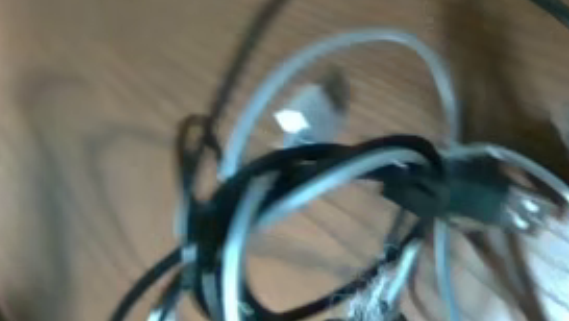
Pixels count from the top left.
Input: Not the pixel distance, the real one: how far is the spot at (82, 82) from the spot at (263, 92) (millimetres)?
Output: 154mm
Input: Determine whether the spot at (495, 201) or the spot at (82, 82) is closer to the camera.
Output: the spot at (495, 201)
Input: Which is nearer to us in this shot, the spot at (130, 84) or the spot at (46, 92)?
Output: the spot at (130, 84)
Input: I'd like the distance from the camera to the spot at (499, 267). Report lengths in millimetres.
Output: 191mm
